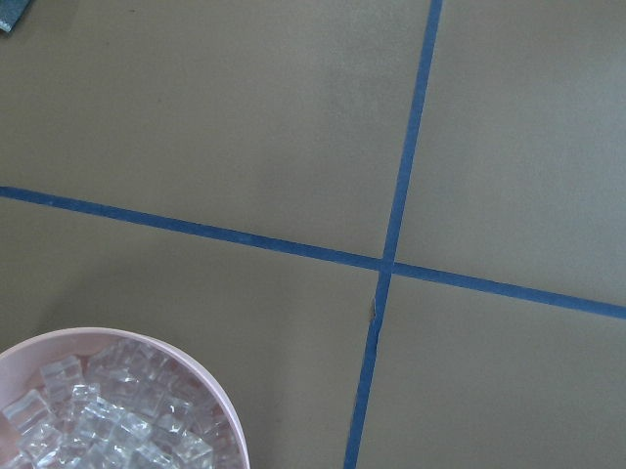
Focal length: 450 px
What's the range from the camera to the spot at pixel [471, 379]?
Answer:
That's 369 millimeters.
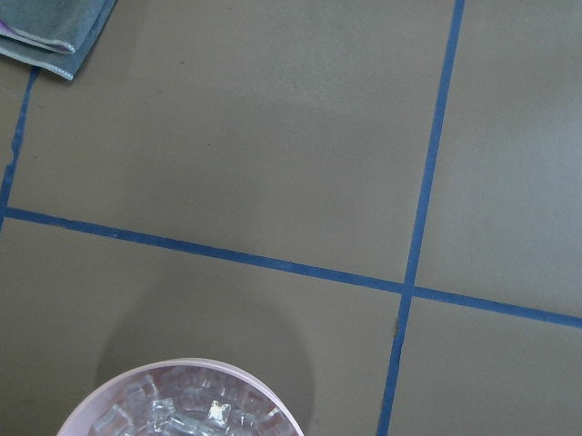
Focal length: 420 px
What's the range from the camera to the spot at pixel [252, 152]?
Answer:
That's 417 millimeters.
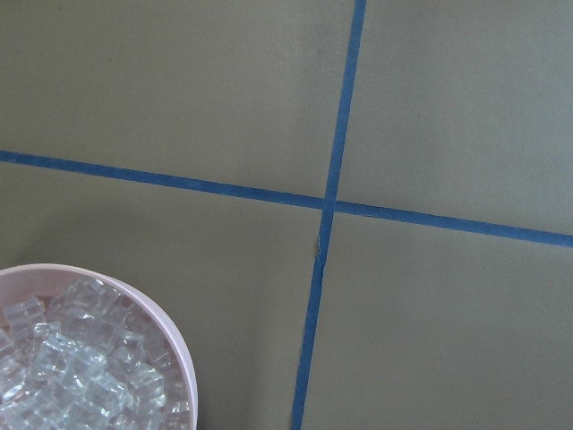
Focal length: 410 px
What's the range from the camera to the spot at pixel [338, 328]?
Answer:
That's 357 millimeters.
